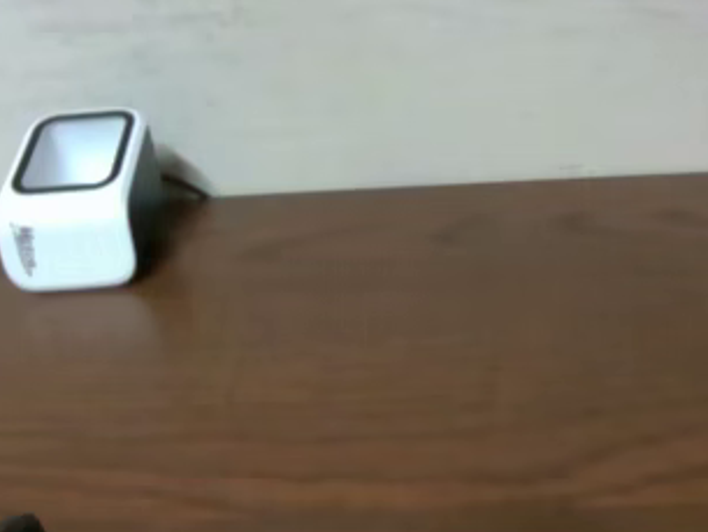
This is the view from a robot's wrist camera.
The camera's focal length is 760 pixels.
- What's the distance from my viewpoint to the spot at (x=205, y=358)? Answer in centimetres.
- 43.5cm
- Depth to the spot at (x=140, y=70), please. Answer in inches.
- 23.0in
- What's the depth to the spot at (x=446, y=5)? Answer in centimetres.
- 53.9cm
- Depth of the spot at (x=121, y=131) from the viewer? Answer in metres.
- 0.537m
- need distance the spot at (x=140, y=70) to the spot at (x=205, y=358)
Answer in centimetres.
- 25.9cm
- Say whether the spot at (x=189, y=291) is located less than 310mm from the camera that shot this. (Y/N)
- N
